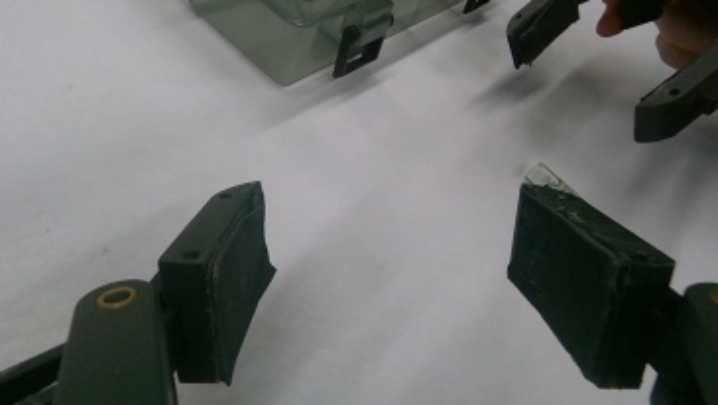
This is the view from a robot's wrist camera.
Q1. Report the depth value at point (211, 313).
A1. around 6.8 cm

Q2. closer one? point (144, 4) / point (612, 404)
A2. point (612, 404)

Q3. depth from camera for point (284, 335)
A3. around 12.7 cm

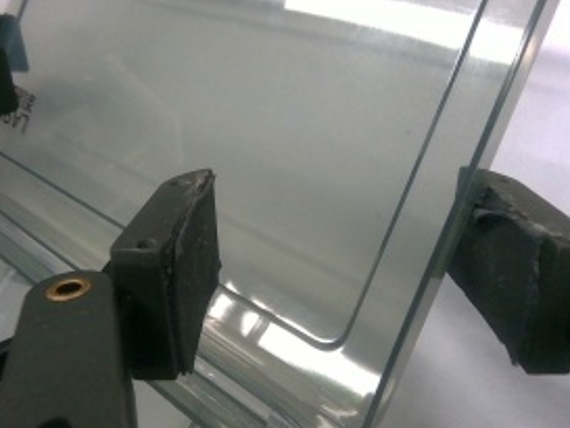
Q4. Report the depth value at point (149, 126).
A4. around 19.0 cm

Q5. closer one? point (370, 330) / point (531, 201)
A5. point (531, 201)

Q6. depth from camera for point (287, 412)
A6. around 12.3 cm

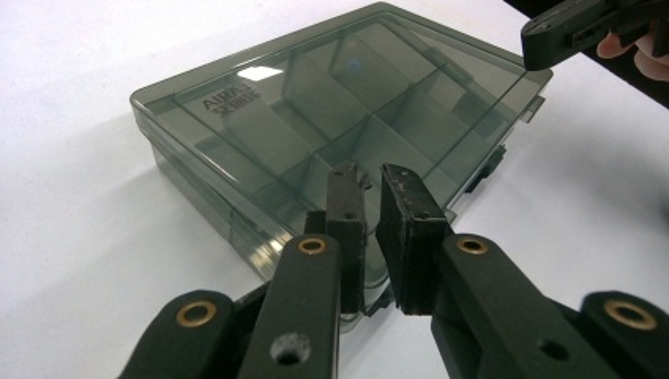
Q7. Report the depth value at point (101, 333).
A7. around 13.9 cm

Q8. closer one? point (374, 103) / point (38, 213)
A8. point (38, 213)

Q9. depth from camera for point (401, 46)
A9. around 25.3 cm

